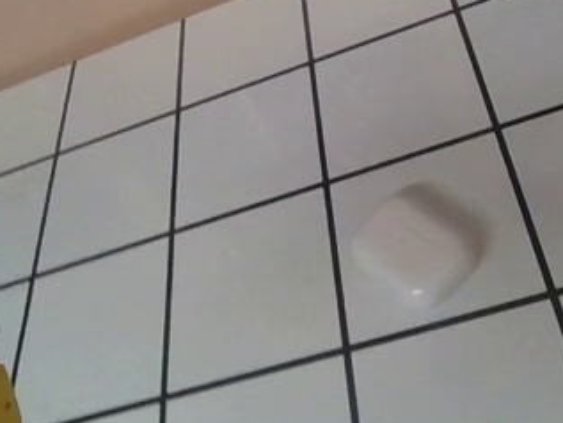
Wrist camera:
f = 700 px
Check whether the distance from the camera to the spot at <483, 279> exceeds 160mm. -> Yes.
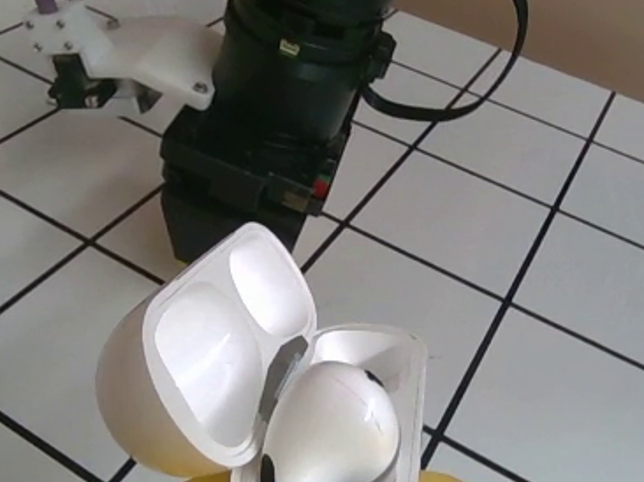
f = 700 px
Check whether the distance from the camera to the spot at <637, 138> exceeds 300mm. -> Yes.
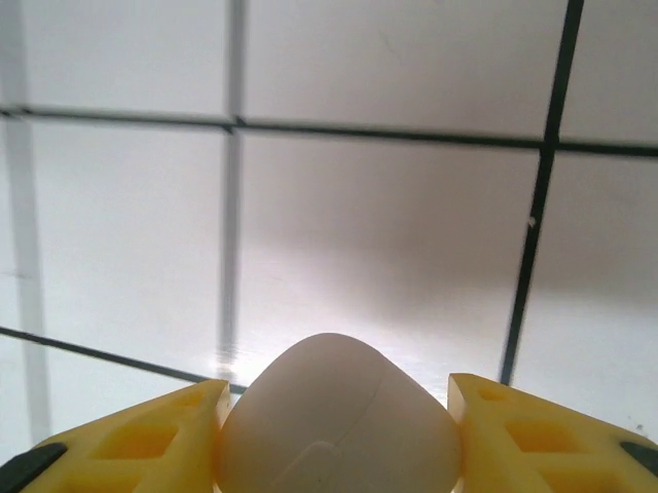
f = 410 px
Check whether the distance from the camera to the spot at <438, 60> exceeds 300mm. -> No.
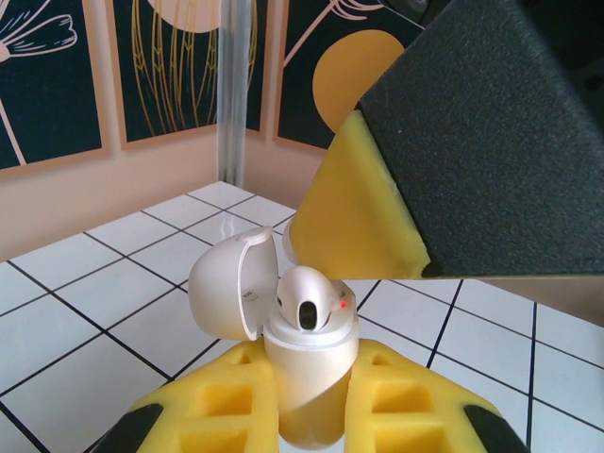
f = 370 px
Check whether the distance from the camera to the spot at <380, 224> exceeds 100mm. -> No.
